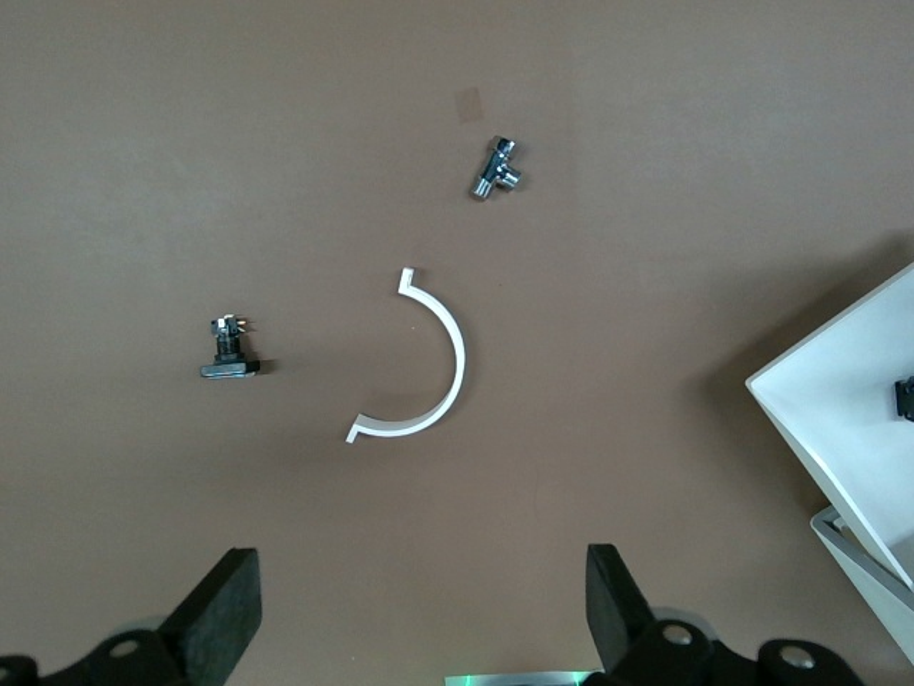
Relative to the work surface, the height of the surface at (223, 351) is 17 mm.
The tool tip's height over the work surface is 418 mm.
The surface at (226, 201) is 0 mm above the work surface.
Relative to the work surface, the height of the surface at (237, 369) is 21 mm.
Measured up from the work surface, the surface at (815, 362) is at 70 mm.
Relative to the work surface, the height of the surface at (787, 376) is 70 mm.
